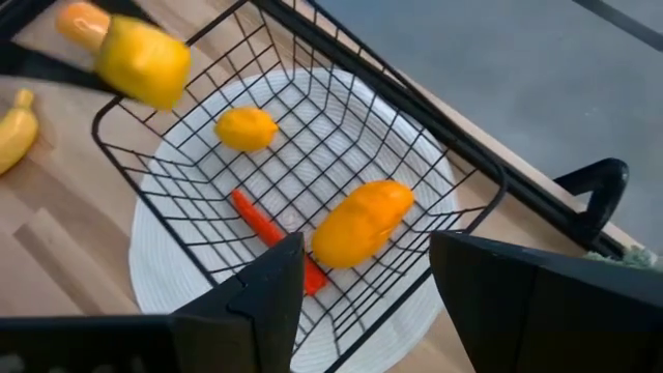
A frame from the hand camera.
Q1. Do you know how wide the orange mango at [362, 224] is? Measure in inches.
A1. 2.4

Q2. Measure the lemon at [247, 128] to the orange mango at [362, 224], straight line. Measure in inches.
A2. 6.3

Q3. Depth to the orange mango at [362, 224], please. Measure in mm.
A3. 322

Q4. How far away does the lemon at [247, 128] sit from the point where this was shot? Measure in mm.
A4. 360

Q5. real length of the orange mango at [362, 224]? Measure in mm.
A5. 114

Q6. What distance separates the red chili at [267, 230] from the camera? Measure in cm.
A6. 35.9

